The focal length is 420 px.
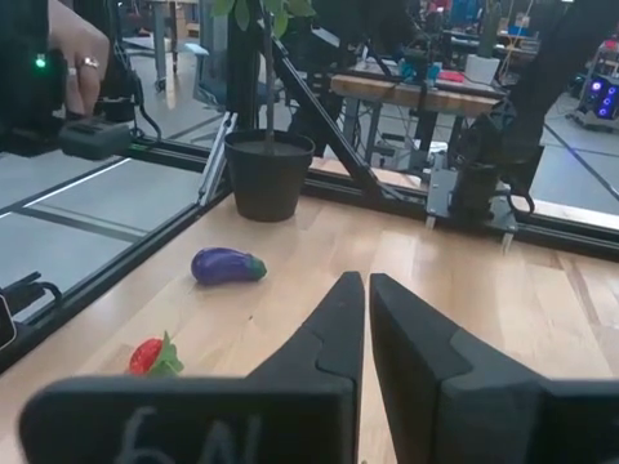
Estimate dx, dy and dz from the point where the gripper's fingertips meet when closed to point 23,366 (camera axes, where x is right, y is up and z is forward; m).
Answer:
(-0.231, -0.085, 0.212)

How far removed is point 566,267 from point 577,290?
56 millimetres

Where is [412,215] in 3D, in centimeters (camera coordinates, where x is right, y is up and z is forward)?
(15.3, 2.4, 61.9)

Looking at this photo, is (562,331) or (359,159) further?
(359,159)

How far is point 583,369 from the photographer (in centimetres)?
37.1

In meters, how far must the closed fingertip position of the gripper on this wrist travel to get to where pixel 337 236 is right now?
0.445

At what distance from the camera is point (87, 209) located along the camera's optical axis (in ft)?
7.333

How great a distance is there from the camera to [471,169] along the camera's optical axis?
55.3cm

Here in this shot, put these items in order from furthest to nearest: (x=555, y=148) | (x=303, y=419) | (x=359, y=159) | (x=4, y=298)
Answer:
1. (x=555, y=148)
2. (x=359, y=159)
3. (x=4, y=298)
4. (x=303, y=419)

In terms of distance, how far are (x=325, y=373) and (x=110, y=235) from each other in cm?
217.1

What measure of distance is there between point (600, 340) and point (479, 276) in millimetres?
136

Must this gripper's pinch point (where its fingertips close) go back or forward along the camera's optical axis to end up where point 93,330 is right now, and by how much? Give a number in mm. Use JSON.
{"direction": "forward", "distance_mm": 253}

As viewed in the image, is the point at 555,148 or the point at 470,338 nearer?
the point at 470,338

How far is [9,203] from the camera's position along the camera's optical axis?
7.305ft

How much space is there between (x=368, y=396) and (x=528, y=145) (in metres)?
0.385

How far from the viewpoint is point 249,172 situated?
0.524m

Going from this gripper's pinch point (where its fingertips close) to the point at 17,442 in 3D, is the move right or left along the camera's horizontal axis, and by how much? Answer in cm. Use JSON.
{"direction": "left", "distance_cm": 4.0}

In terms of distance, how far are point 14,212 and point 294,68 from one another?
215.6cm

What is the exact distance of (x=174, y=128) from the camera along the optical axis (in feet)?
10.786

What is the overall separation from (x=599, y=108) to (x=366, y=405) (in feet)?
20.041

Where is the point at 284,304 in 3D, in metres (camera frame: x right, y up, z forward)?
(-0.024, -0.072, 0.417)

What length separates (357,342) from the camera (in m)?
0.069

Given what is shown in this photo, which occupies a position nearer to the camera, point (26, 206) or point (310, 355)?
point (310, 355)

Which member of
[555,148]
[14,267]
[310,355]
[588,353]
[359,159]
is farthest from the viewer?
[555,148]

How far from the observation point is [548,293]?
47.7cm

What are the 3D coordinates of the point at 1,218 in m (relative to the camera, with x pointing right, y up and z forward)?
(-1.510, 0.067, 2.067)

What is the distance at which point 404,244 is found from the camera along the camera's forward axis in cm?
54.8
